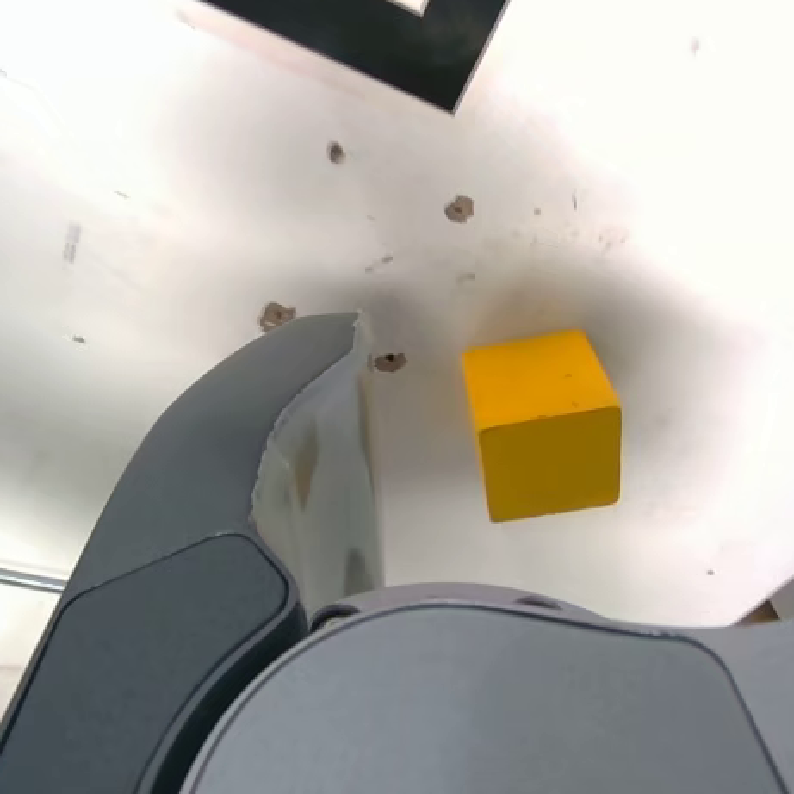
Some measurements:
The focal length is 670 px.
Would you mind estimating how wide the yellow cube is?

4.0 cm

Report the depth value at the yellow cube.

18.6 cm

